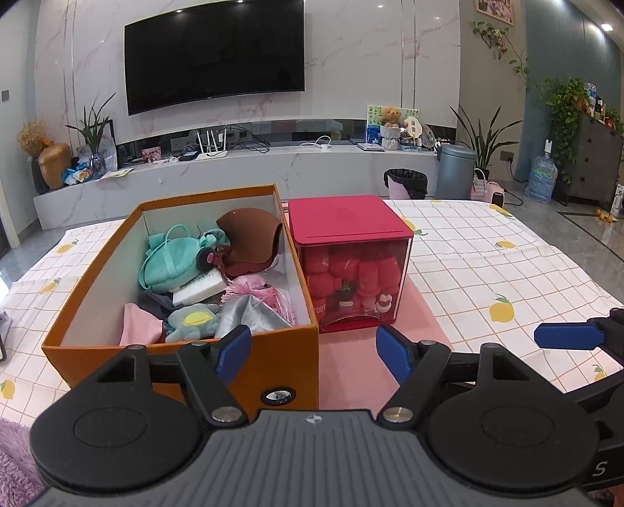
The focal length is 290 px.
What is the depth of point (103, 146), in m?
1.589
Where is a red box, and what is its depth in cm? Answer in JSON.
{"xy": [354, 245], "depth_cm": 27.5}
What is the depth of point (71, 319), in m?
0.184
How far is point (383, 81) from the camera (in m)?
1.655
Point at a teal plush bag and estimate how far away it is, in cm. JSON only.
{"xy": [170, 265], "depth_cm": 32.6}
